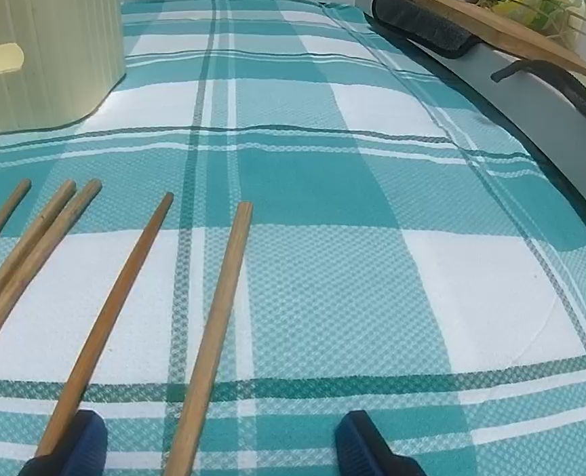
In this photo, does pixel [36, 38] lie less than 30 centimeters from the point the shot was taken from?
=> Yes
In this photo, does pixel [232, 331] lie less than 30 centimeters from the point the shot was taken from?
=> Yes
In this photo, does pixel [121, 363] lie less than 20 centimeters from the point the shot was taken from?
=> Yes
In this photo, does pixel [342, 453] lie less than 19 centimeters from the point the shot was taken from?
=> Yes
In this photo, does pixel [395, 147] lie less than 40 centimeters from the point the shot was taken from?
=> Yes
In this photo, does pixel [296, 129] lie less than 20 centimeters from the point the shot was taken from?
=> No
